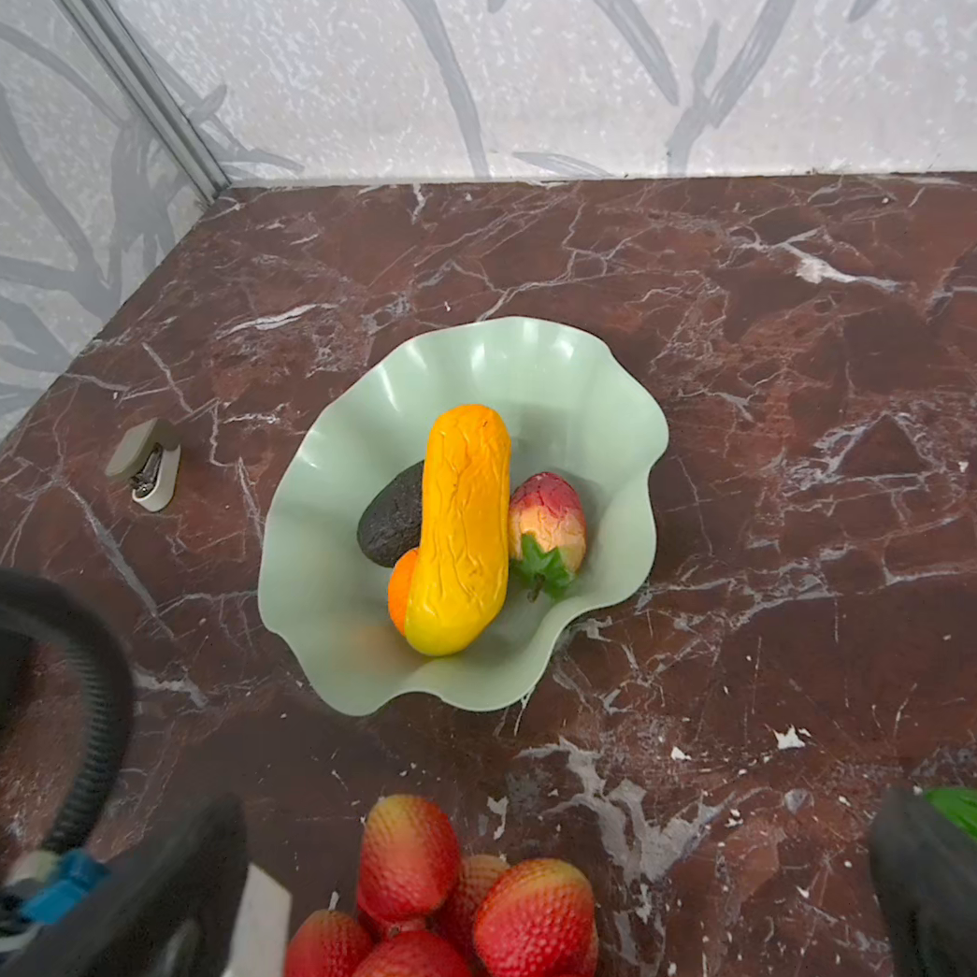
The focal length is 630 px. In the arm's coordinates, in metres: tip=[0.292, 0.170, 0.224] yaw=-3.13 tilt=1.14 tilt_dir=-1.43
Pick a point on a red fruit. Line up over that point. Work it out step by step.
Red fruit: pixel (534, 919)
Where the gripper would land: (688, 920)
Offset right in the image ≈ -0.050 m
Offset up in the image ≈ -0.001 m
Image right, in the arm's axes = (cos(yaw), sin(yaw)) = (cos(-3.13), sin(-3.13)) = (-1.000, -0.012)
Image up, in the arm's axes = (-sin(yaw), cos(yaw)) = (0.012, -1.000)
Move = offset right * image right + offset up * image up = -0.050 * (-1.000, -0.012) + (-0.001) * (0.012, -1.000) = (0.050, 0.002) m
New position = tip + move = (0.292, 0.170) + (0.050, 0.002) = (0.342, 0.172) m
Length of the move = sqrt(0.050^2 + 0.002^2) = 0.050 m
Already lined up (within 0.02 m)? 0.050 >= 0.02, so no
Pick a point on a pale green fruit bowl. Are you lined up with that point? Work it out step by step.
Pale green fruit bowl: pixel (584, 421)
Where the gripper would land: (688, 920)
Offset right in the image ≈ -0.025 m
Offset up in the image ≈ 0.226 m
Image right, in the arm's axes = (cos(yaw), sin(yaw)) = (cos(-3.13), sin(-3.13)) = (-1.000, -0.012)
Image up, in the arm's axes = (-sin(yaw), cos(yaw)) = (0.012, -1.000)
Move = offset right * image right + offset up * image up = -0.025 * (-1.000, -0.012) + 0.226 * (0.012, -1.000) = (0.028, -0.226) m
New position = tip + move = (0.292, 0.170) + (0.028, -0.226) = (0.320, -0.056) m
Length of the move = sqrt(0.028^2 + (-0.226)^2) = 0.228 m
Lined up (within 0.02 m)? 0.228 >= 0.02, so no
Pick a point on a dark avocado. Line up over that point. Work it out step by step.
Dark avocado: pixel (391, 518)
Where the gripper would land: (688, 920)
Offset right in the image ≈ -0.134 m
Offset up in the image ≈ 0.174 m
Image right, in the arm's axes = (cos(yaw), sin(yaw)) = (cos(-3.13), sin(-3.13)) = (-1.000, -0.012)
Image up, in the arm's axes = (-sin(yaw), cos(yaw)) = (0.012, -1.000)
Move = offset right * image right + offset up * image up = -0.134 * (-1.000, -0.012) + 0.174 * (0.012, -1.000) = (0.136, -0.172) m
New position = tip + move = (0.292, 0.170) + (0.136, -0.172) = (0.428, -0.002) m
Length of the move = sqrt(0.136^2 + (-0.172)^2) = 0.219 m
Already lined up (within 0.02 m)? 0.219 >= 0.02, so no
